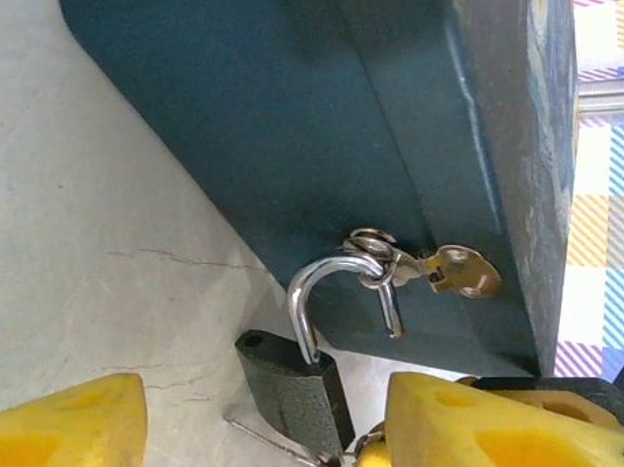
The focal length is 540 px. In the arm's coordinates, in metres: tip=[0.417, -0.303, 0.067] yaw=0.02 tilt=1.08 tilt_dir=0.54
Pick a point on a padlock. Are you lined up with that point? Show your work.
Padlock: pixel (294, 385)
Spot straight below the gripper: (99, 365)
Error right in the picture ≈ 0.044 m
Error up in the picture ≈ -0.014 m
Picture right, in the arm's axes = (cos(yaw), sin(yaw)) = (cos(0.02), sin(0.02)) = (1.000, 0.020)
Picture up, in the arm's axes = (-sin(yaw), cos(yaw)) = (-0.020, 1.000)
Move = error right × picture right + error up × picture up = 0.044 × (1.000, 0.020) + (-0.014) × (-0.020, 1.000) = (0.044, -0.013) m
Target = tip + move = (0.417, -0.303) + (0.044, -0.013) = (0.461, -0.316) m
Length of the move = √(0.044² + (-0.013)²) = 0.046 m
Lined up (within 0.02 m)? 0.046 ≥ 0.02, so no
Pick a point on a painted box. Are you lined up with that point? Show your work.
Painted box: pixel (282, 78)
Spot straight below the gripper: (99, 365)
Error right in the picture ≈ 0.002 m
Error up in the picture ≈ 0.056 m
Picture right, in the arm's axes = (cos(yaw), sin(yaw)) = (cos(0.02), sin(0.02)) = (1.000, 0.020)
Picture up, in the arm's axes = (-sin(yaw), cos(yaw)) = (-0.020, 1.000)
Move = error right × picture right + error up × picture up = 0.002 × (1.000, 0.020) + 0.056 × (-0.020, 1.000) = (0.001, 0.056) m
Target = tip + move = (0.417, -0.303) + (0.001, 0.056) = (0.418, -0.247) m
Length of the move = √(0.001² + 0.056²) = 0.056 m
Lined up (within 0.02 m)? 0.056 ≥ 0.02, so no
